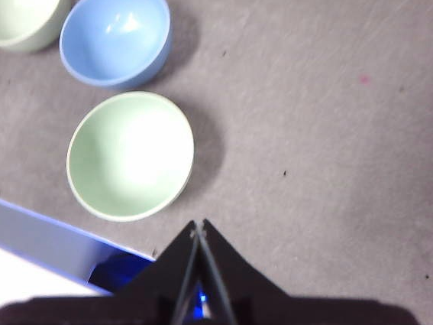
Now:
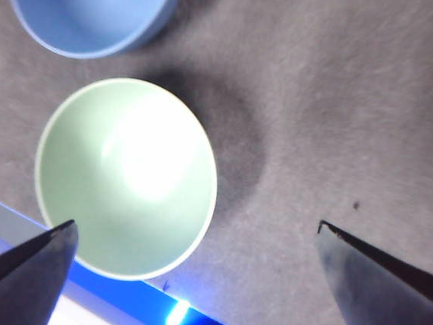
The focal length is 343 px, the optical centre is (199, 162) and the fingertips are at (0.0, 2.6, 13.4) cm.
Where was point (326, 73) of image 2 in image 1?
[258, 96]
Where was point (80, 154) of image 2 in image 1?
[95, 154]
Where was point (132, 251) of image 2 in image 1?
[122, 209]
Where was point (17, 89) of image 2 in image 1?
[47, 122]
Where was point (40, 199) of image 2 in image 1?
[69, 179]
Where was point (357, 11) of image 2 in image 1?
[272, 63]
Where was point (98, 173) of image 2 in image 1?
[106, 170]
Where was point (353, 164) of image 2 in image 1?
[279, 147]
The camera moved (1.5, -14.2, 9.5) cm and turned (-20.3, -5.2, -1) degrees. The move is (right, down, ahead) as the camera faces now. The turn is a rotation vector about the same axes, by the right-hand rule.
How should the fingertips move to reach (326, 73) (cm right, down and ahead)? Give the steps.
Same point in image 1: (258, 96)
Lens distortion: small
Without the rotation = (258, 96) rotated by (20.3, 5.2, 1) degrees = (305, -47)
Shift in y = -47 - 73 = -120 px
Pixels from centre = -47 - 162 = -209 px
Depth = (focal length * move down - pixels from centre * move ahead) / shift = (343 * (-14.2) - (-209) * 9.5) / (-120) = (-4870.6 - (-1985.5)) / (-120) = -2885.1 / (-120) = 24.0 cm
Right of the camera = (x - centre x) * depth / focal length = (326 - 199) * 24.0 / 343 = 8.9 cm
Down from the camera = (y - centre y) * depth / focal length = (73 - 162) * 24.0 / 343 = -6.2 cm
From the fingertips = (right, down, depth) - fingertips = (8.9, -6.2, 24.0) - (0.0, 2.6, 13.4) = (8.9, -8.8, 10.6) cm
Would the fingertips close on that exact spot? no
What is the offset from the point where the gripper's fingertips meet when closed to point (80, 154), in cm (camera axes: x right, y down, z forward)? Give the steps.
Same point in image 1: (95, 154)
Lens distortion: small
Without the rotation = (95, 154) rotated by (20.3, 5.2, 1) degrees = (123, 26)
Shift in y = 26 - 154 = -128 px
Pixels from centre = 26 - 162 = -136 px
Depth = (focal length * move down - pixels from centre * move ahead) / shift = (343 * (-14.2) - (-136) * 9.5) / (-128) = (-4870.6 - (-1292)) / (-128) = -3578.6 / (-128) = 28.0 cm
Right of the camera = (x - centre x) * depth / focal length = (80 - 199) * 28.0 / 343 = -9.7 cm
Down from the camera = (y - centre y) * depth / focal length = (154 - 162) * 28.0 / 343 = -0.7 cm
From the fingertips = (right, down, depth) - fingertips = (-9.7, -0.7, 28.0) - (0.0, 2.6, 13.4) = (-9.7, -3.3, 14.6) cm
Would the fingertips close on that exact spot? no
